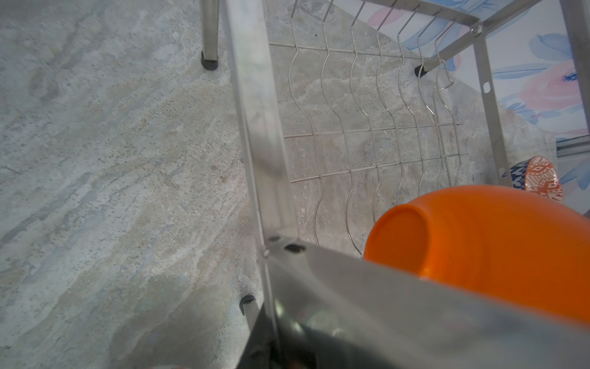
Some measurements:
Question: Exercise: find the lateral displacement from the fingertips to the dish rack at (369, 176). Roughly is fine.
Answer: right: 4 inches

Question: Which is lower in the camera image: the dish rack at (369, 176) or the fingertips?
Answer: the fingertips

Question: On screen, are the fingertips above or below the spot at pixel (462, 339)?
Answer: above

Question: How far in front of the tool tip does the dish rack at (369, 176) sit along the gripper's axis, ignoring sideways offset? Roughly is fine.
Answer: roughly 7 inches

